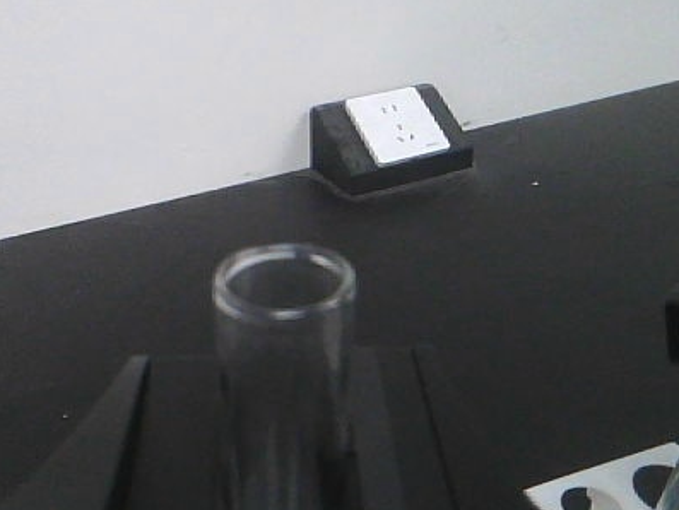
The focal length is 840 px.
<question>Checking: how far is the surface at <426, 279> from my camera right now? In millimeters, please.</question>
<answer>694 mm</answer>
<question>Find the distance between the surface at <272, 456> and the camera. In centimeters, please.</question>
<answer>9.5 cm</answer>
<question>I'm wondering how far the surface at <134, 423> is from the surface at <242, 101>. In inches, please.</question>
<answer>29.4 in</answer>
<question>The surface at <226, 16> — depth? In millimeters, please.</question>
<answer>771 mm</answer>
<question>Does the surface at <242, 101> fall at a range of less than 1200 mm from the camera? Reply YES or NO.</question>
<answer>YES</answer>
